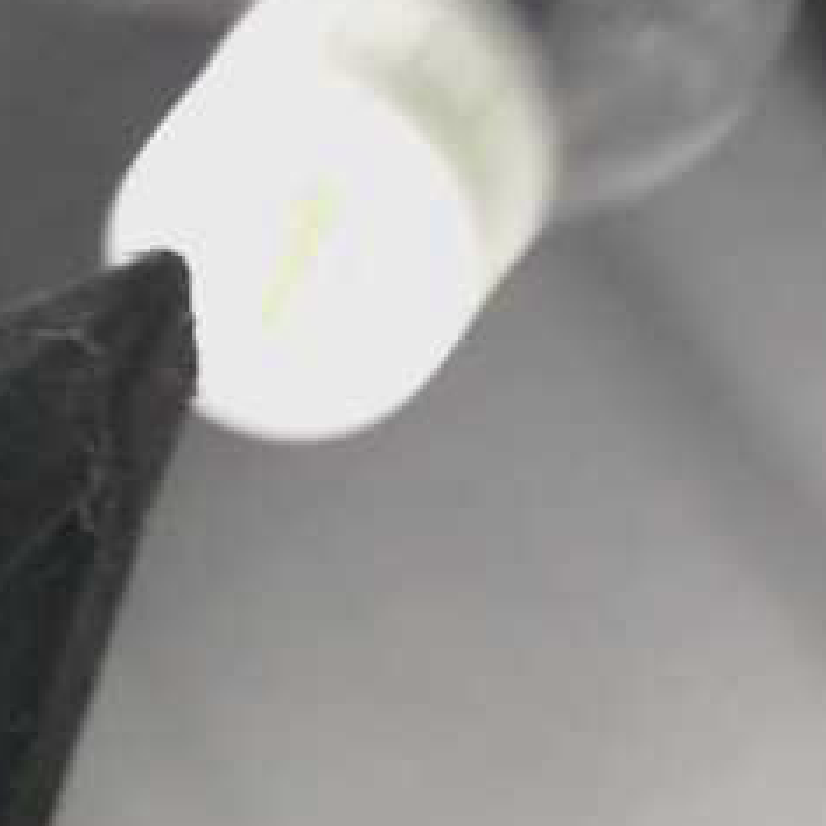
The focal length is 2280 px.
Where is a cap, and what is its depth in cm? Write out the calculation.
Location: (337, 183)
Edges: (192, 87), (483, 305)
Size in the image = √((483 − 192)² + (305 − 87)²) = 364 px
Physical size ≈ 3.3 cm
Depth = focal length × physical size / size in the image = 2280 × 3.3 / 364 = 20.7 cm
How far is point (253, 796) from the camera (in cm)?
49.3
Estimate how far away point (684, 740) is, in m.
0.461
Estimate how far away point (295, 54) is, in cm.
19.9
